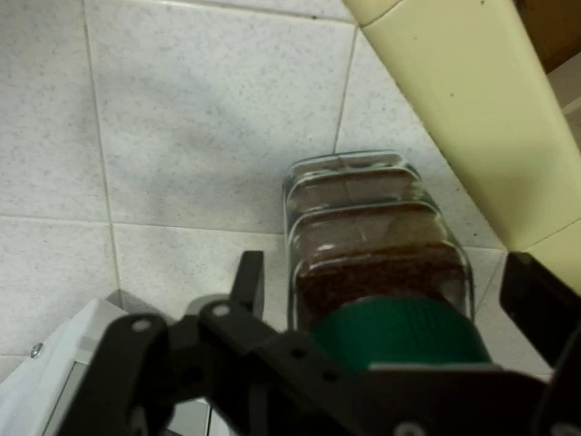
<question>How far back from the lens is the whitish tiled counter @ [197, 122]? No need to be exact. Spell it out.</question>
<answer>Twenty centimetres</answer>
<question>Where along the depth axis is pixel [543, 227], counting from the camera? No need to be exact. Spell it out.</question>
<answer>Twenty-three centimetres</answer>
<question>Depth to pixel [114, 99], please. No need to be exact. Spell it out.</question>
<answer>Nineteen centimetres</answer>
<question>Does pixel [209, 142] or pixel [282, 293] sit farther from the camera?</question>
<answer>Pixel [282, 293]</answer>
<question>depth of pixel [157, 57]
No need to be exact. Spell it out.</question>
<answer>Eighteen centimetres</answer>
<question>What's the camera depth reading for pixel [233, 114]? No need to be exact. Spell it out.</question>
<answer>Twenty centimetres</answer>
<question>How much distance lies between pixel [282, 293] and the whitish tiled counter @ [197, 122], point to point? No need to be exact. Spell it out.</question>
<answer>Eleven centimetres</answer>
